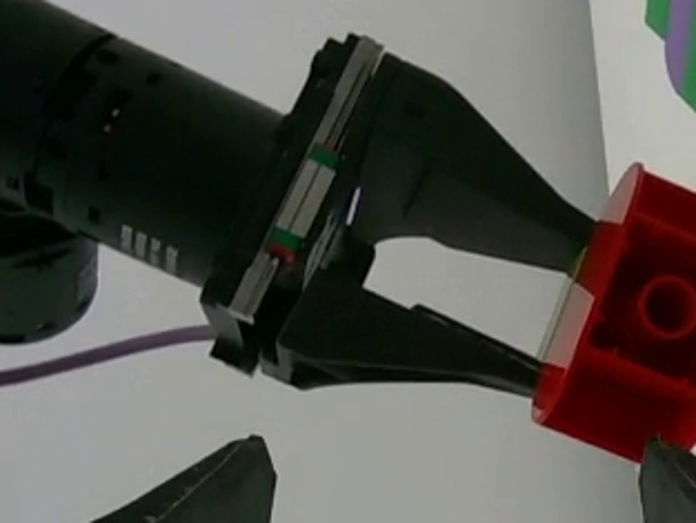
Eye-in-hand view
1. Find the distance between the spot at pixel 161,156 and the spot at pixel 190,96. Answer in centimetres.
2
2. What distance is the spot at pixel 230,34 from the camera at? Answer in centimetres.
73
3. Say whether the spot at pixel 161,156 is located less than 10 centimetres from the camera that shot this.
nope
